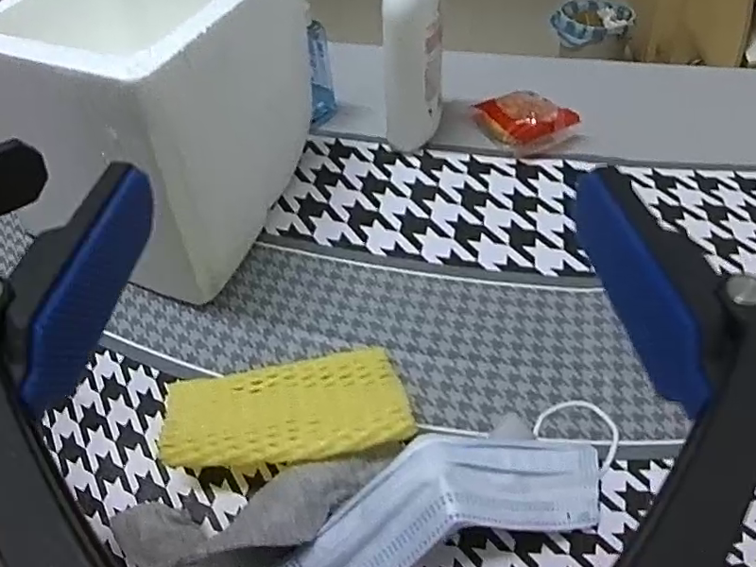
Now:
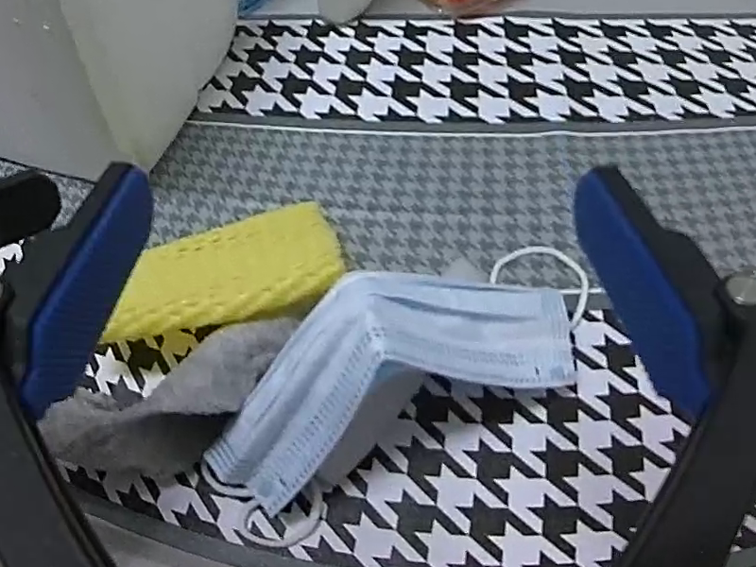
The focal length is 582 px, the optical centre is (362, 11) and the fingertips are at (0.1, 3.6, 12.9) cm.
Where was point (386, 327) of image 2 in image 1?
[457, 491]
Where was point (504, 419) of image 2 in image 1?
[533, 548]
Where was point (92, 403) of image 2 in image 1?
[170, 519]
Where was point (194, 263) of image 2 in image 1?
[269, 398]
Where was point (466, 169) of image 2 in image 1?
[519, 320]
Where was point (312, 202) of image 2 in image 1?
[378, 346]
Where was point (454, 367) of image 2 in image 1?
[504, 518]
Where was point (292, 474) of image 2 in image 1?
out of view
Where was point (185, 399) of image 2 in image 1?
[271, 533]
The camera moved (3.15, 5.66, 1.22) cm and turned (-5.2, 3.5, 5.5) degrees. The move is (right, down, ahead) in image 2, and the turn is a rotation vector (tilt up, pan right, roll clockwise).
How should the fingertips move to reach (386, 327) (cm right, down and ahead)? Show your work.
Match in image 1: (457, 491)
Lens distortion: too large to triangulate
Estimated depth ≈ 15.3 cm
Right of the camera ≈ 0.7 cm
Down from the camera ≈ 9.3 cm
From the fingertips = (right, down, depth) − fingertips = (0.7, 9.3, 15.3) − (0.1, 3.6, 12.9) = (0.6, 5.7, 2.4) cm
Would the fingertips close on that exact spot? no
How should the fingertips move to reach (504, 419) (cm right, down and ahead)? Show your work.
Match in image 1: (533, 548)
Lens distortion: too large to triangulate
Estimated depth ≈ 17.0 cm
Right of the camera ≈ 5.2 cm
Down from the camera ≈ 15.0 cm
From the fingertips = (right, down, depth) − fingertips = (5.2, 15.0, 17.0) − (0.1, 3.6, 12.9) = (5.1, 11.4, 4.1) cm
Would the fingertips close on that exact spot? no
